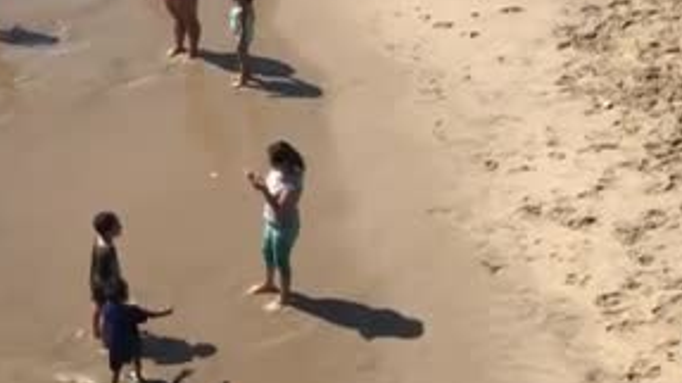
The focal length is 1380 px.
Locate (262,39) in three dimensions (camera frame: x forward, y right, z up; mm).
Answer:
(14157, -806, 1559)

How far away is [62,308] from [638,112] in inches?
207

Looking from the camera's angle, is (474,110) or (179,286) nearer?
(179,286)

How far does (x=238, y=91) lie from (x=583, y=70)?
3.23 meters

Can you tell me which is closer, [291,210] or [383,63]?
[291,210]

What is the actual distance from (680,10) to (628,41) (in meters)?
0.84

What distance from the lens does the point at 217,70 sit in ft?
44.6

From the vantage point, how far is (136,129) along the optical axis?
41.2 feet

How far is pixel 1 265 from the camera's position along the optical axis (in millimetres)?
10682

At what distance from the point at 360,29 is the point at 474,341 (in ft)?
17.3

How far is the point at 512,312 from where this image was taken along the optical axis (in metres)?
9.96

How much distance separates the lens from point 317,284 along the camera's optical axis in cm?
1031

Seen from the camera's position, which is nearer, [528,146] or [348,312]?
[348,312]

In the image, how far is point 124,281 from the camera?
9.67 metres

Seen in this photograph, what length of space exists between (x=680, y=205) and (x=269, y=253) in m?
3.29

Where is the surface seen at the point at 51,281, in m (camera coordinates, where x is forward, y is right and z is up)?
(10.43, -2.21, -0.69)

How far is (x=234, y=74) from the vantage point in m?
13.5

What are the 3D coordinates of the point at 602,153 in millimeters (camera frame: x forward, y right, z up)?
(11615, 2175, 316)

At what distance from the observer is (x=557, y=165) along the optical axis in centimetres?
1153

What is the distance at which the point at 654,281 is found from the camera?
10052 millimetres

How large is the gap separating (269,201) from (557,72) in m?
4.28
